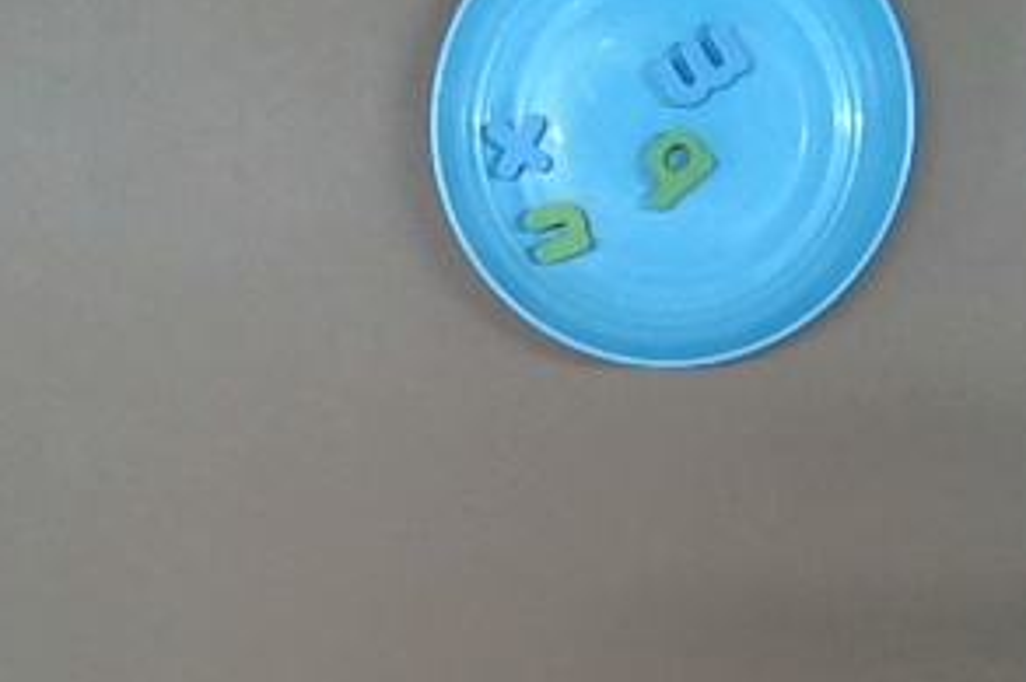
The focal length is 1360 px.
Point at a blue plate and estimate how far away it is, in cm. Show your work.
Location: (677, 78)
Endpoints: (432, 118), (912, 118)
Span in pixels = 912 − 432 = 480 px
Physical span ≈ 19.9 cm
Distance from the camera = focal length × physical span ÷ span in pixels = 1360 × 19.9 ÷ 480 = 56.4 cm
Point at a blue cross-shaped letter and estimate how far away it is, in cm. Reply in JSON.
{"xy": [513, 141], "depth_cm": 57.5}
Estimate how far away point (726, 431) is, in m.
0.606
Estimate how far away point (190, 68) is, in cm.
58.1
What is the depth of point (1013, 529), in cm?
61.2
